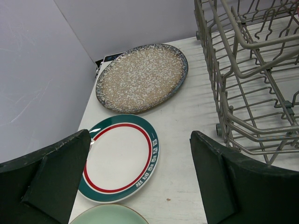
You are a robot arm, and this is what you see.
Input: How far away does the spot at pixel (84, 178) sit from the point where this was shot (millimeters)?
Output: Looks like 382 mm.
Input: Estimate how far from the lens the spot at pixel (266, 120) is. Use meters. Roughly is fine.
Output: It's roughly 0.34 m from the lens.
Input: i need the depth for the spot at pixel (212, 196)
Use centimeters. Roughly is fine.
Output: Estimated at 10 cm.
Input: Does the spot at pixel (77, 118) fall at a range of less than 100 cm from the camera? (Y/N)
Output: Y.
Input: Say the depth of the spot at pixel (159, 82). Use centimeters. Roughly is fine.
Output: About 50 cm from the camera.
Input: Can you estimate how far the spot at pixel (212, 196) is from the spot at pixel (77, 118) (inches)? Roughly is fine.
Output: The distance is about 20 in.
